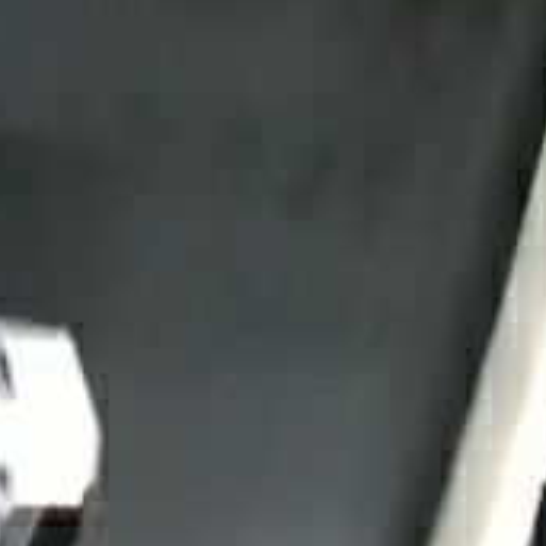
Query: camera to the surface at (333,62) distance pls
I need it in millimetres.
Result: 186 millimetres
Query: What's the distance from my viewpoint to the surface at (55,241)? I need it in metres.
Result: 0.172 metres
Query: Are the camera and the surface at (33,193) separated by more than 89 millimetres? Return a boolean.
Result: True
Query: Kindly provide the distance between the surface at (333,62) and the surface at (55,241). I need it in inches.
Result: 4.1 inches
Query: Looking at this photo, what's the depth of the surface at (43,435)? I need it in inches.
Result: 5.9 inches
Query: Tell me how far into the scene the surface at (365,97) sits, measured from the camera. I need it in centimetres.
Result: 19.3 centimetres
